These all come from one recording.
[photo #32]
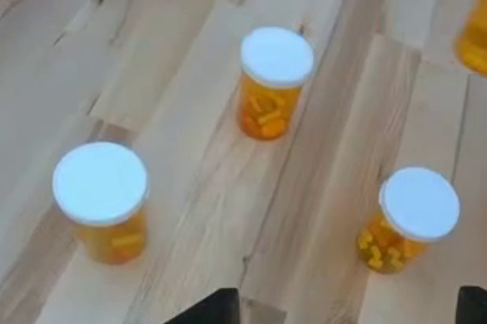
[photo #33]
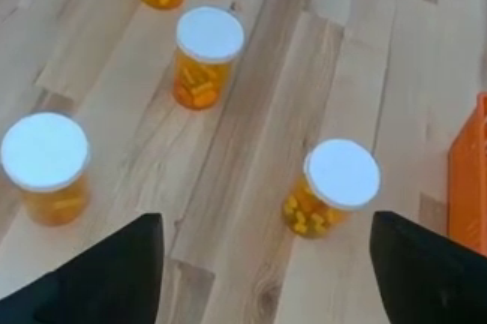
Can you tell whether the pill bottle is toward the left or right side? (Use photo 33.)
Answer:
Right
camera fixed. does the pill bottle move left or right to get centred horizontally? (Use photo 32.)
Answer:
Left
